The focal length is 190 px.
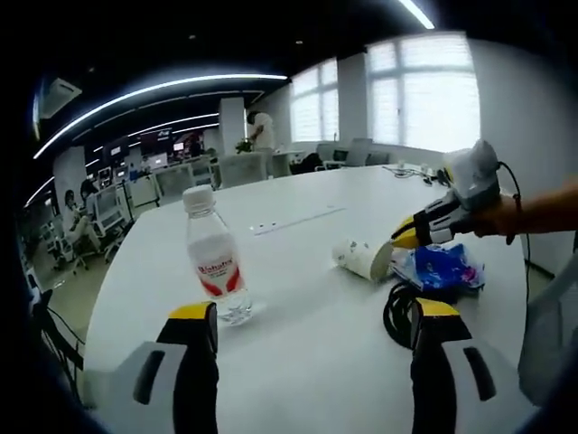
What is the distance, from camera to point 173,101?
3.444m

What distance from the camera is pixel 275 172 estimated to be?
3106 millimetres

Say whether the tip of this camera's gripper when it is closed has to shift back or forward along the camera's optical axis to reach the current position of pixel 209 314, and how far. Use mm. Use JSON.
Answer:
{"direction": "back", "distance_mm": 40}

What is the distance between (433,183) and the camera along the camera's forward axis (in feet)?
3.094

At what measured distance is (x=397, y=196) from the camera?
2.311 feet

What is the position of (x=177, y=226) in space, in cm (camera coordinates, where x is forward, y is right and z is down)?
(51.6, -42.7, 1.2)

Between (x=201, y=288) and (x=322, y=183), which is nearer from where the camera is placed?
(x=201, y=288)

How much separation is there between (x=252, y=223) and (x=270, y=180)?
0.577 m

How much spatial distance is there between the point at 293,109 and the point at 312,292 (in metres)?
4.807

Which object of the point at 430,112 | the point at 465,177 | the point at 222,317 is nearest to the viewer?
the point at 465,177

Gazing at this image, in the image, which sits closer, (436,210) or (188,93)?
(436,210)

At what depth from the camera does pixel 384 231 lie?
44.7 centimetres

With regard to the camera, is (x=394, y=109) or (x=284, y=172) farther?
(x=284, y=172)

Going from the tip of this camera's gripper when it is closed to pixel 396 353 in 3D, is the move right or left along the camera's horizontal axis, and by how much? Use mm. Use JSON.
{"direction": "right", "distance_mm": 105}

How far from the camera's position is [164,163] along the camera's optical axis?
2.410m

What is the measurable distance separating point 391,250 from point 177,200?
198.3 cm

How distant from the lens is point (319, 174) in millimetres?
1105

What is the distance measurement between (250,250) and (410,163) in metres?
2.526

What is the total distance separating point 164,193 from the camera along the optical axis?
4.926 ft

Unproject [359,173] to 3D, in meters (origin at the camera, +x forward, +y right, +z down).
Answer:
(1.152, 0.325, -0.314)

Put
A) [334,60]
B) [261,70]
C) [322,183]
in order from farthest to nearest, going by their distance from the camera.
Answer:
1. [261,70]
2. [334,60]
3. [322,183]

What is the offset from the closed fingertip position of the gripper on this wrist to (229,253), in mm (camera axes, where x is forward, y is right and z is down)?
(58, -78, -19)

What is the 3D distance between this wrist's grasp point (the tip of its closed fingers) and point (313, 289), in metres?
0.168

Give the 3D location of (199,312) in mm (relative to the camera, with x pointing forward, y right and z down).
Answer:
(83, -59, 48)

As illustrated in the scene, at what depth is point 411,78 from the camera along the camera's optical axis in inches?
68.04

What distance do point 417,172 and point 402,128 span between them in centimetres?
142.0

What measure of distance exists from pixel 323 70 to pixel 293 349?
166.87 inches
